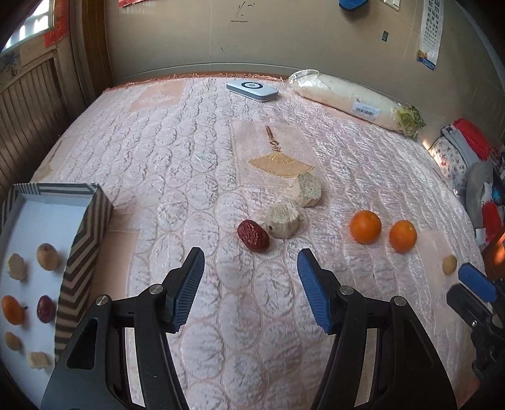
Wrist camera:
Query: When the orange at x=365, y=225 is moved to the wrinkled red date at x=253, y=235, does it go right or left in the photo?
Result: Left
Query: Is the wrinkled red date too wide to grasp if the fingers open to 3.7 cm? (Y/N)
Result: N
